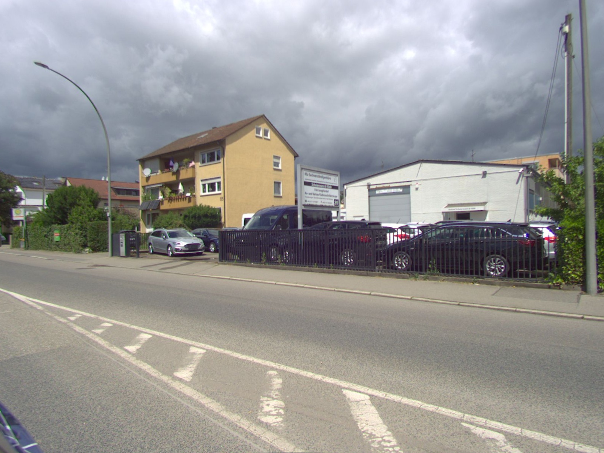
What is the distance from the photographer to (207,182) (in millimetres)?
35316

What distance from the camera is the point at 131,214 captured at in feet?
137

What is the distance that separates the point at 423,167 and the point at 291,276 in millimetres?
22980

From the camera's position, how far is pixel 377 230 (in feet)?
37.1

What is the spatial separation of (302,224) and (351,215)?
22389mm

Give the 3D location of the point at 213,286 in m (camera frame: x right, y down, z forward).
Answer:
(-2.46, 1.61, 10.41)

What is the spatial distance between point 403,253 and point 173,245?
13.2 meters

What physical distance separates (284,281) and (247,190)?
2549 cm

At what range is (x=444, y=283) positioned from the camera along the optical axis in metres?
9.62

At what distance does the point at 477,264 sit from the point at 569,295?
101 inches

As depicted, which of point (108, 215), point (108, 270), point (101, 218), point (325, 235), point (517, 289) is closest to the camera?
point (517, 289)

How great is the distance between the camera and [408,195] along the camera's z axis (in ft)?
106

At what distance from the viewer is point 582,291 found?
318 inches

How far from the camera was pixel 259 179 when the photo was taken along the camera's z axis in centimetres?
3675

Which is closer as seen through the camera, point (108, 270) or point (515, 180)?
point (108, 270)

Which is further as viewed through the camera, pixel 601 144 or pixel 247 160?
pixel 247 160

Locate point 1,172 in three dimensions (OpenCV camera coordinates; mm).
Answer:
(-42602, -7408, 52894)

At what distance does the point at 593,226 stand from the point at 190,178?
109ft

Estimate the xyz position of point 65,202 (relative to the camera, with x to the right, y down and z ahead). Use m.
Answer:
(-17.02, -1.70, 26.97)

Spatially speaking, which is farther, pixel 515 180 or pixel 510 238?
pixel 515 180

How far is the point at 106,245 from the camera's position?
83.7 feet

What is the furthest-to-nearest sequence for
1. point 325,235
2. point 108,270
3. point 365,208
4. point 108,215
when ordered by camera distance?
1. point 365,208
2. point 108,215
3. point 108,270
4. point 325,235

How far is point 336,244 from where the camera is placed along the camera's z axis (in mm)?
12273
